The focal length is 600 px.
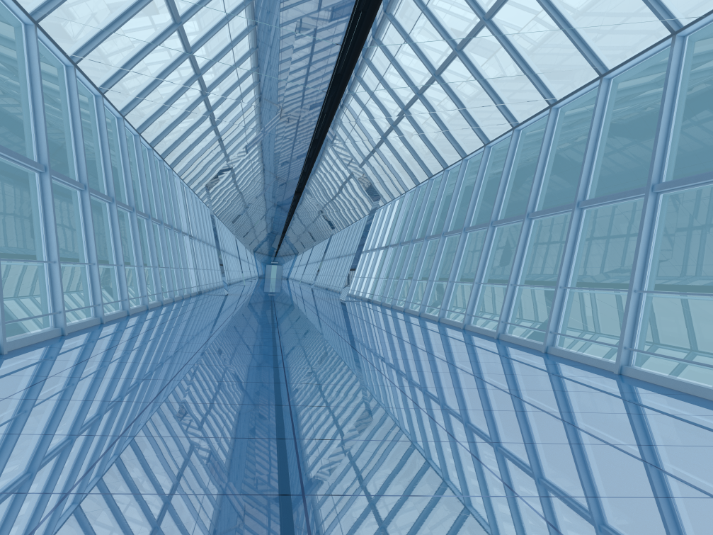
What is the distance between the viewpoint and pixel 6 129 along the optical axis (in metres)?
29.2

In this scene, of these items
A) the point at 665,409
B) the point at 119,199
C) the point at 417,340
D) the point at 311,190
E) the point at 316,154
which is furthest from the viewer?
the point at 119,199

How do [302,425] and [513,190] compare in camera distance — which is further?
[513,190]

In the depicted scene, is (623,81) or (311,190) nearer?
(311,190)

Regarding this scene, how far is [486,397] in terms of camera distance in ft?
19.0

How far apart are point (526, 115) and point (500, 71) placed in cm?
412

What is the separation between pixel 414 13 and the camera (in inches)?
232

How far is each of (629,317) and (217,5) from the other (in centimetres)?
617

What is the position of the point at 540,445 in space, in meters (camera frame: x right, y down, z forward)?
(1.14, 1.04, 4.23)

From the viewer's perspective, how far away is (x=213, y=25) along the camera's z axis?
704 cm

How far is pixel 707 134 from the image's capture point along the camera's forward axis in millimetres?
42133

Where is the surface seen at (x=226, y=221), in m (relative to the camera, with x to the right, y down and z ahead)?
(-9.34, -3.25, 44.03)

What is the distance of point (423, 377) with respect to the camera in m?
6.74

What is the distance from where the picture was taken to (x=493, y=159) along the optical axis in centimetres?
3449

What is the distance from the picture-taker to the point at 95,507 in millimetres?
2852

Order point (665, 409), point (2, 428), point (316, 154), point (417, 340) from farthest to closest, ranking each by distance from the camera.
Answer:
point (316, 154)
point (417, 340)
point (665, 409)
point (2, 428)

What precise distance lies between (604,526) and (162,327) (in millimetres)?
8727

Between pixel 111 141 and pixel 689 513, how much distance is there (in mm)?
28567

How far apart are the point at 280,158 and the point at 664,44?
30.5 ft

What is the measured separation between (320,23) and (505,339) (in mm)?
7123

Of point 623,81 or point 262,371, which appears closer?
point 262,371

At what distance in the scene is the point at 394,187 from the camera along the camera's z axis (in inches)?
913

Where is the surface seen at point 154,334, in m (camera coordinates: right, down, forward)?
(-2.94, 0.91, 9.46)
